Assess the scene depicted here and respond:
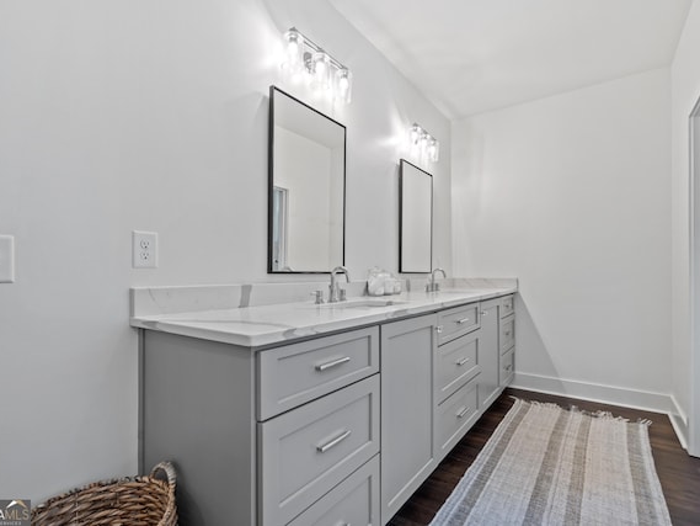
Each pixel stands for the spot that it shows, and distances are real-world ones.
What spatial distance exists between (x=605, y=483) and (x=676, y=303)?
1.38 metres

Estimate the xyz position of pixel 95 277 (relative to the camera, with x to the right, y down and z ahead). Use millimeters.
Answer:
(-726, 42, 1104)

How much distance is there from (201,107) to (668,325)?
3108 mm

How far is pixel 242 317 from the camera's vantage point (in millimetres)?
1225

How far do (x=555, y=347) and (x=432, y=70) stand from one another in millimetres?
2243

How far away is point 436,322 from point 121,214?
130 cm

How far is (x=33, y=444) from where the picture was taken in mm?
988

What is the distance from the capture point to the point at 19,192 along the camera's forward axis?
96 cm

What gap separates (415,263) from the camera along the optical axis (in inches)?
111

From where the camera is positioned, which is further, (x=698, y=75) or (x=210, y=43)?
(x=698, y=75)

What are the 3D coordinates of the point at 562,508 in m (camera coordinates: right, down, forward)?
(0.85, 0.98, 1.57)

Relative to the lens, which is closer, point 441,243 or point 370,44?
point 370,44

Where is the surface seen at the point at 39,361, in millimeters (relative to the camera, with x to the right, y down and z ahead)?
(-797, 253, 994)

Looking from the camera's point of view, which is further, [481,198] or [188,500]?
[481,198]

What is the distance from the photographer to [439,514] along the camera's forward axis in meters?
1.54

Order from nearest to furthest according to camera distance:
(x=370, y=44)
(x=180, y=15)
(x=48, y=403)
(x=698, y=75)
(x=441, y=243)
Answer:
(x=48, y=403) → (x=180, y=15) → (x=698, y=75) → (x=370, y=44) → (x=441, y=243)

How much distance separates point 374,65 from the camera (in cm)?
238

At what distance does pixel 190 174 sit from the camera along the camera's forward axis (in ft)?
4.39

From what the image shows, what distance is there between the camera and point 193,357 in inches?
41.1

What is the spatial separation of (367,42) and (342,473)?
7.38ft

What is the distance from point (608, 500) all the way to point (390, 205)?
182 cm

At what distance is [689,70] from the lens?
82.1 inches

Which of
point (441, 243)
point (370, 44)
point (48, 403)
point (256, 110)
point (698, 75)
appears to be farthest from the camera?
point (441, 243)
